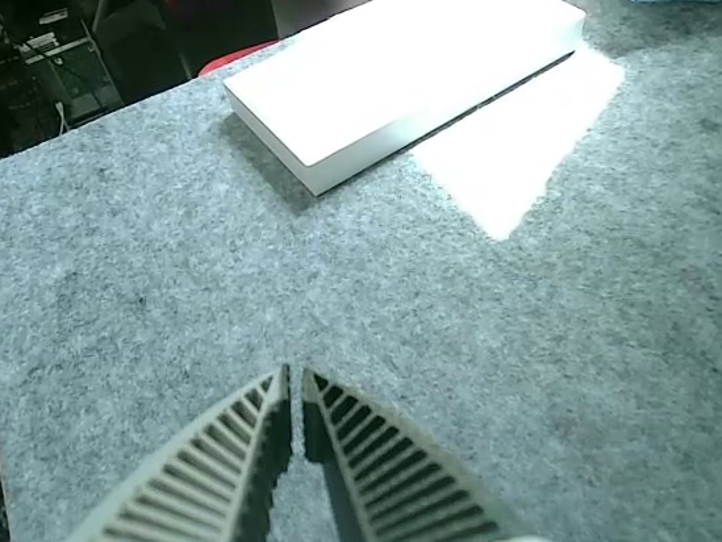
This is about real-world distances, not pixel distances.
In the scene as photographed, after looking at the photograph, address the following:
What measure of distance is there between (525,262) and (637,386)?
70 mm

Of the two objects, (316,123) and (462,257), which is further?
(316,123)

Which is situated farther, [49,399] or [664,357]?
[49,399]

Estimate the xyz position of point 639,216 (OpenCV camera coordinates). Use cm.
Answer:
(12.7, -2.5, 27.7)

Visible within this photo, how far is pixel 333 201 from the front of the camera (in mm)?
309

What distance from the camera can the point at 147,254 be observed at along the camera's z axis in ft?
0.992

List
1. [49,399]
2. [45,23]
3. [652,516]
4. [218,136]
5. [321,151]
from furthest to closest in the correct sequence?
[45,23], [218,136], [321,151], [49,399], [652,516]

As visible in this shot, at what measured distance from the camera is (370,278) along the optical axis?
0.901 feet

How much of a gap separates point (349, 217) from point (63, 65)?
4.099 feet

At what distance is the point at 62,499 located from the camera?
0.739 feet

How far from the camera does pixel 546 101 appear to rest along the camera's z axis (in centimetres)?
33.5

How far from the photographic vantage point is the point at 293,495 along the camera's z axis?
0.216 m

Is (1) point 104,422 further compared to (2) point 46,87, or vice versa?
(2) point 46,87

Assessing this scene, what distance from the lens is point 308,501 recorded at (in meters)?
0.214

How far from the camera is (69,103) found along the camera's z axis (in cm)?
135.2

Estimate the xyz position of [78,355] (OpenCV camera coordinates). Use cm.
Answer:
(-13.0, 3.9, 26.8)

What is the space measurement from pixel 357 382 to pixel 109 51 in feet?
5.762

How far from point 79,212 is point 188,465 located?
272 millimetres

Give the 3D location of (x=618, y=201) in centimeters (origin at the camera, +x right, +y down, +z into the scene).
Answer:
(12.0, -3.2, 28.4)

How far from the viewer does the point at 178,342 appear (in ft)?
0.871

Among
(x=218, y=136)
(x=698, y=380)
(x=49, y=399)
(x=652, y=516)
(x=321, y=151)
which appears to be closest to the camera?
(x=652, y=516)

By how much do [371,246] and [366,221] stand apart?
1.7 centimetres

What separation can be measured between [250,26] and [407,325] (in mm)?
960
